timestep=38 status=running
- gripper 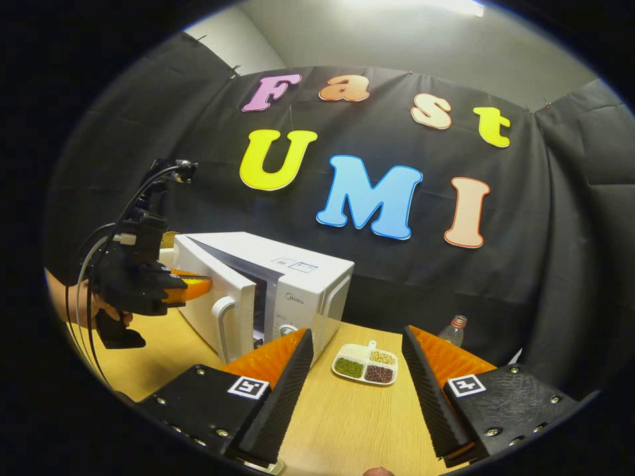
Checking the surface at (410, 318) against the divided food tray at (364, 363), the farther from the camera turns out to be the surface at (410, 318).
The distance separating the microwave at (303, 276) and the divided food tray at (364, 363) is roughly 11.3 inches.
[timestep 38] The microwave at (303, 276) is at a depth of 14.8 inches.
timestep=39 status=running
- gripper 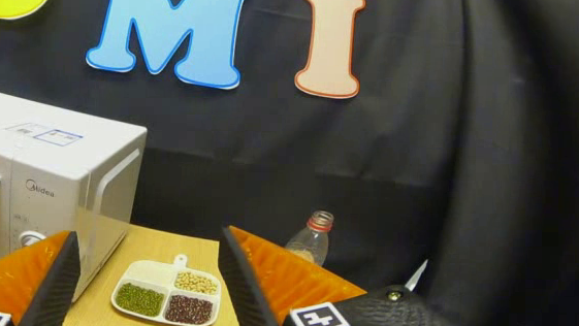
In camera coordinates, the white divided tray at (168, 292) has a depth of 17.1 inches.
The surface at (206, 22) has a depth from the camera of 24.7 inches.
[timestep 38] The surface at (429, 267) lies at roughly 25.7 inches from the camera.
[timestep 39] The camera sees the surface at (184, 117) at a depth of 26.4 inches.
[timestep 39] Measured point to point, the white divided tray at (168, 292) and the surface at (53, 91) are 21.7 inches apart.
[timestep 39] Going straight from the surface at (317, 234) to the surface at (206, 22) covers 20.7 inches.
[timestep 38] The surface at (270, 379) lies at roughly 3.2 inches from the camera.
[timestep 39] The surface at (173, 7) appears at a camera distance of 23.6 inches.
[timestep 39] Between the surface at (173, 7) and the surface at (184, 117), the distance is 10.7 inches.
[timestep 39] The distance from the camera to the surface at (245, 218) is 30.0 inches.
